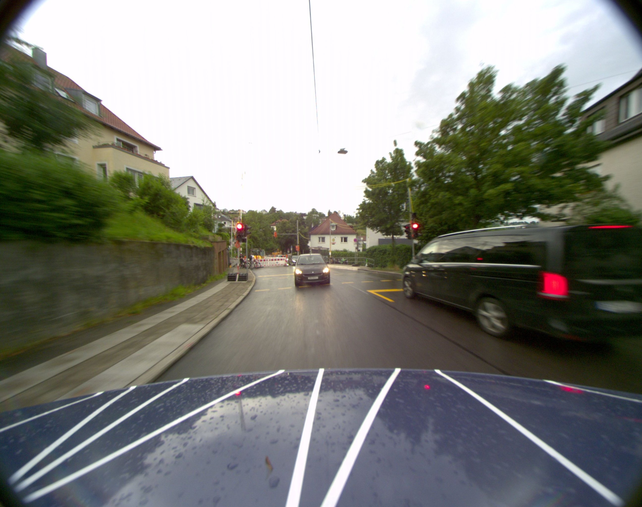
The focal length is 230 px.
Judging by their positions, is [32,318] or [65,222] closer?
[32,318]

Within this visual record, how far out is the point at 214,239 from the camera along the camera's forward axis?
52.9 ft

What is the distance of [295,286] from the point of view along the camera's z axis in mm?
10451

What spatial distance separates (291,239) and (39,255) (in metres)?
48.1

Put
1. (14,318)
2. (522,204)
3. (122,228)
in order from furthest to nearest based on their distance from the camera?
(522,204) → (122,228) → (14,318)

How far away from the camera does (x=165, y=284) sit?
24.4 feet

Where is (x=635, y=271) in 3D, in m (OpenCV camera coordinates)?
(3.89, 0.19, 2.80)

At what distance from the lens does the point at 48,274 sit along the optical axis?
3.95 m

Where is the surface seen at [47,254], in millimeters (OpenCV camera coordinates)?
(-4806, -20, 3951)

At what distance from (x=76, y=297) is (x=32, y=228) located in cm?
155

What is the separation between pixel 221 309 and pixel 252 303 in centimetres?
117

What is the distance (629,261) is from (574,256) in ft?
2.57

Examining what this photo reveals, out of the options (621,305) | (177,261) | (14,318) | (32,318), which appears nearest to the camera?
(621,305)

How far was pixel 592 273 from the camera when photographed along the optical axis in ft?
9.15

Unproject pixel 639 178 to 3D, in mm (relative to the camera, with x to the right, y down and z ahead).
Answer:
(13650, -3346, 9702)

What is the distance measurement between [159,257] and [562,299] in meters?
9.35

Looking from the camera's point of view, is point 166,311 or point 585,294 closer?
point 585,294

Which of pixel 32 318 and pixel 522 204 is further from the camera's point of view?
pixel 522 204

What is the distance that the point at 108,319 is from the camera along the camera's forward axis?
5072 millimetres

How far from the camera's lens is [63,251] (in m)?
4.20

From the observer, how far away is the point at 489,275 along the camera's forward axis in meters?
3.84

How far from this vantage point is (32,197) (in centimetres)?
354

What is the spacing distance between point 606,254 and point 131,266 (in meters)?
9.19
